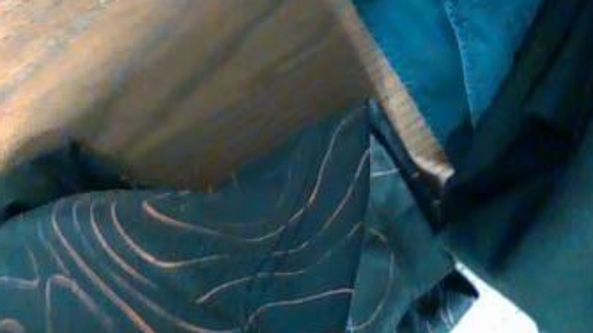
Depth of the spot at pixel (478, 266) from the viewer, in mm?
189 mm.

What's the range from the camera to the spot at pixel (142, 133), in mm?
255 mm.

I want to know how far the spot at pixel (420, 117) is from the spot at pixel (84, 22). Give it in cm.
14.8 cm.

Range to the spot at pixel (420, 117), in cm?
24.4 cm.

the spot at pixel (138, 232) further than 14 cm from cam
Yes.

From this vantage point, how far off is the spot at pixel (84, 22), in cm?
24.9 cm.

